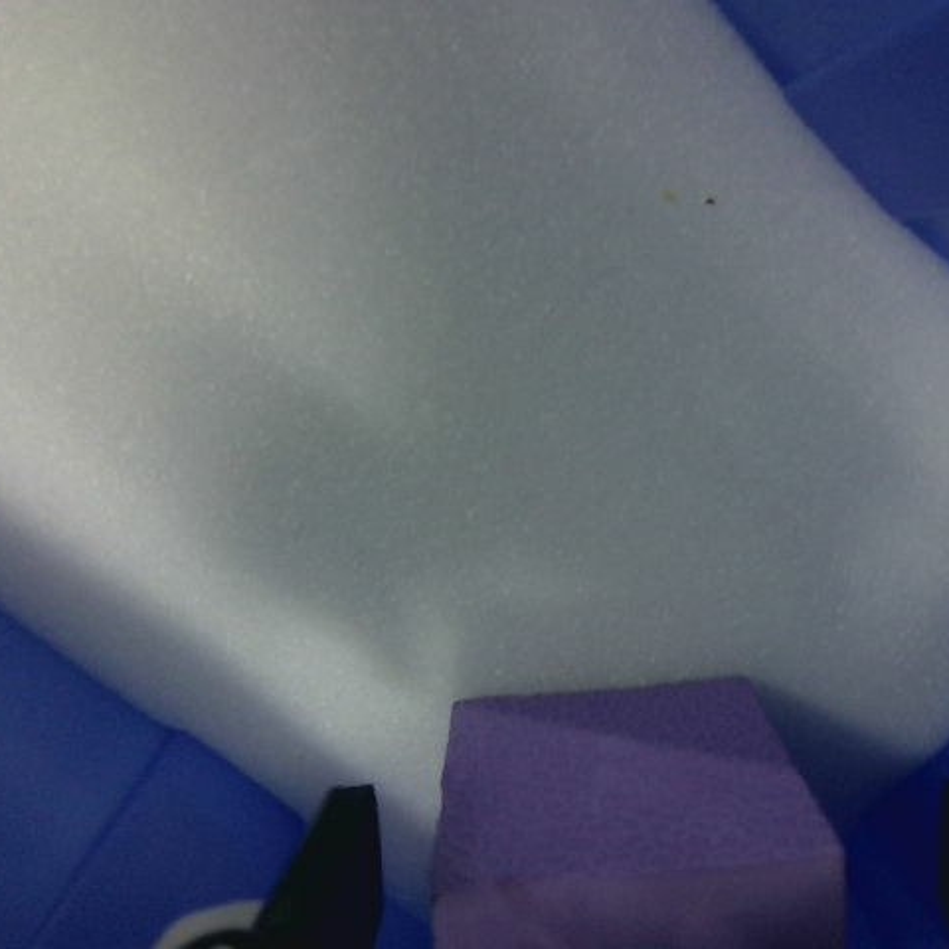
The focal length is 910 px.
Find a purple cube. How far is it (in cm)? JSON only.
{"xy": [625, 811], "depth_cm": 14.3}
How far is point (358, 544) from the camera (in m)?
0.178
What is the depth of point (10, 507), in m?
0.171
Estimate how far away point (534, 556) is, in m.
0.181
